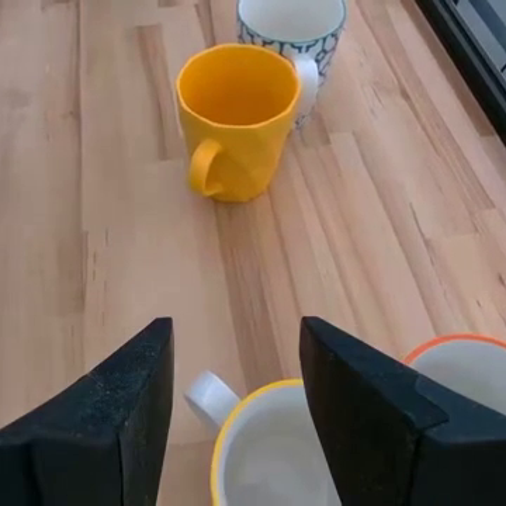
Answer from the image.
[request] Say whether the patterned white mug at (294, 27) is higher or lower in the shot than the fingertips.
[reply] Higher
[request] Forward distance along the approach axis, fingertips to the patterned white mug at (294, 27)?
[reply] 299 millimetres
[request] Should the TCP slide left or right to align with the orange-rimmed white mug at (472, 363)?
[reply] Right
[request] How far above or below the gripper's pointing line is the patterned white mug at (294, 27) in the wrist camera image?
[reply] Up by 98 millimetres
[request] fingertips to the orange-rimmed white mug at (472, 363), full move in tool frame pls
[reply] Right by 125 millimetres; down by 75 millimetres; forward by 98 millimetres
